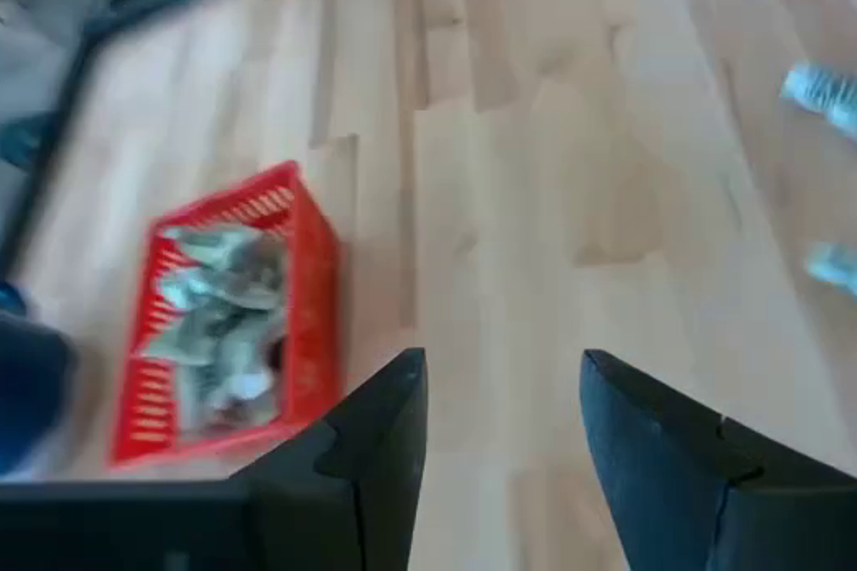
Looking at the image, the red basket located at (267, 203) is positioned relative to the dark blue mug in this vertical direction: up.
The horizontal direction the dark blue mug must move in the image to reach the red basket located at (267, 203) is right.
